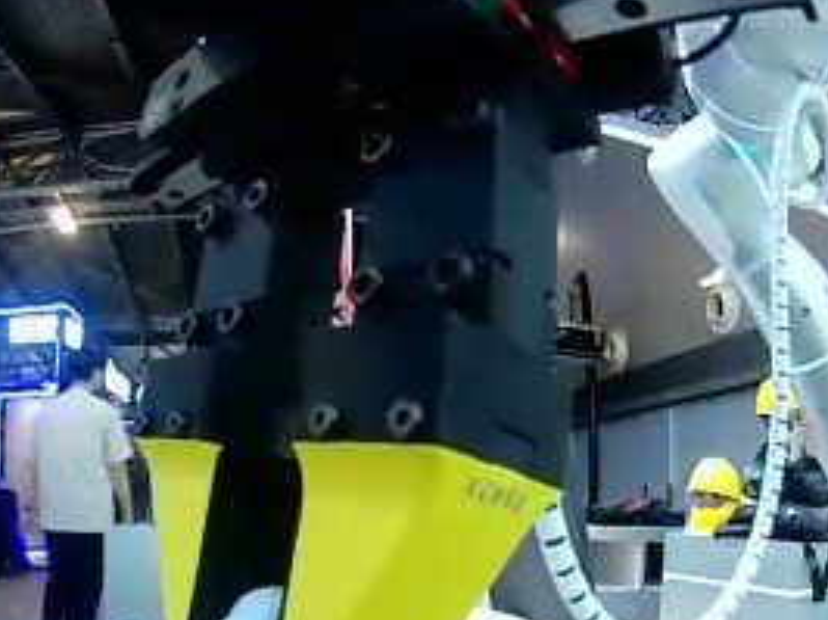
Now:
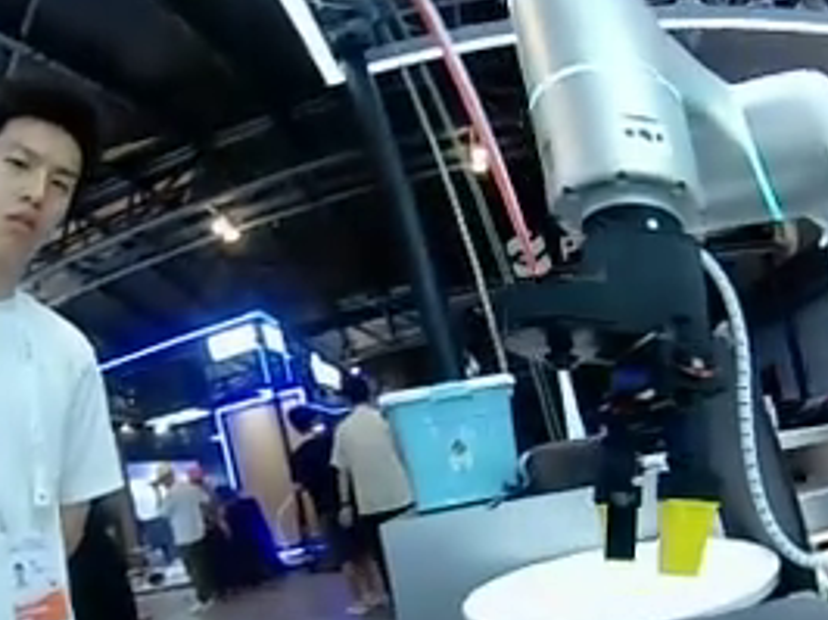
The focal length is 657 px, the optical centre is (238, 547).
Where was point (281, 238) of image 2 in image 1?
[116, 242]
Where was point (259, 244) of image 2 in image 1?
[93, 243]
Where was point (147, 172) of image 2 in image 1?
[10, 144]
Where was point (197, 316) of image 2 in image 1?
[7, 296]
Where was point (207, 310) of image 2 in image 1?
[19, 293]
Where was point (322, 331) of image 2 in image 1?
[127, 343]
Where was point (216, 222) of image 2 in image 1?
[57, 210]
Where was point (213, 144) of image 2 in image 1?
[81, 134]
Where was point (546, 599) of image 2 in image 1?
out of view
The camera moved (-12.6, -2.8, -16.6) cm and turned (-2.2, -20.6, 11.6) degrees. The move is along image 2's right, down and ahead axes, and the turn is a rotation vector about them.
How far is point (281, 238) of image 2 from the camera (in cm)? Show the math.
Match in image 1: (116, 242)
Lens distortion: too large to triangulate
Depth ≈ 623.0 cm
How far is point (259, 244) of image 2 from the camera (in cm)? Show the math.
Match in image 1: (93, 243)
Lens distortion: too large to triangulate
Depth ≈ 630.6 cm
